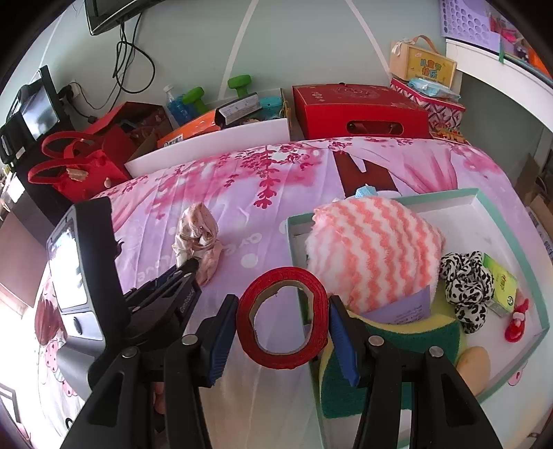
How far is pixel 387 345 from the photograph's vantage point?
7.0 cm

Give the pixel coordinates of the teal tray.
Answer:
[502, 227]

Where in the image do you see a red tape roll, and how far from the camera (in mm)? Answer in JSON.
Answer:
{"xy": [282, 319], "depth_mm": 186}

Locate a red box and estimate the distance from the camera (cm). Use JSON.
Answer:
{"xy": [359, 110], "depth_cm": 38.9}

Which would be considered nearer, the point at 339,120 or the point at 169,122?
the point at 339,120

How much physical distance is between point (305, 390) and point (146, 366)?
0.438ft

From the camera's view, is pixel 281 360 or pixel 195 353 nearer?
pixel 195 353

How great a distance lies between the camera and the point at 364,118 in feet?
1.312

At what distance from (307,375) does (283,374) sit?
0.020 metres

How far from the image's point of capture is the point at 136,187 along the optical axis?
377 millimetres

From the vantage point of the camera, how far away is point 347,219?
0.163 metres

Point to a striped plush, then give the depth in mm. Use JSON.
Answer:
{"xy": [373, 248], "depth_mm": 143}

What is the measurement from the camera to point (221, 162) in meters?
0.366

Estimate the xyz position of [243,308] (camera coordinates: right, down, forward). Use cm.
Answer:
(-2.0, 3.6, 11.2)

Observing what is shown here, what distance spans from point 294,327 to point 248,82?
2.106ft

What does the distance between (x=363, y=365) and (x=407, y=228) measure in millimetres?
138

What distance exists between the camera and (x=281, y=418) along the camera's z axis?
0.133 meters

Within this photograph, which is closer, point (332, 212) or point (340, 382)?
point (340, 382)

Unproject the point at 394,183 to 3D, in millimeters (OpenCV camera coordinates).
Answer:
(168, -89, 269)

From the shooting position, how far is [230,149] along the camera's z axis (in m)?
0.400

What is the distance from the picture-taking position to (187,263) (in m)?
0.210
